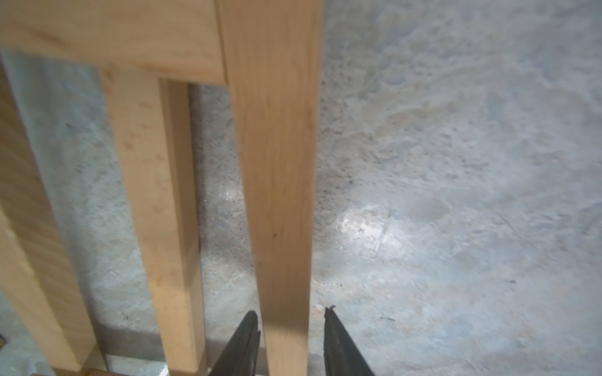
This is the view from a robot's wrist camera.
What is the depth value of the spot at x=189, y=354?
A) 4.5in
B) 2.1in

A) 4.5in

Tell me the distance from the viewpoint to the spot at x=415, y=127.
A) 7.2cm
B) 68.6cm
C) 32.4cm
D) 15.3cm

A) 7.2cm

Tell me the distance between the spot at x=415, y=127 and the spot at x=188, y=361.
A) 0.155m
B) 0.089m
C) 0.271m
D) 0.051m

A) 0.155m

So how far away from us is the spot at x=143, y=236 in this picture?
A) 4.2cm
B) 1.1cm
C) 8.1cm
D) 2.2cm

C) 8.1cm

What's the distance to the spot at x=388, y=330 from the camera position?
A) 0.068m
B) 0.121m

B) 0.121m

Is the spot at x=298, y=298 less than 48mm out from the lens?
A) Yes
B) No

B) No

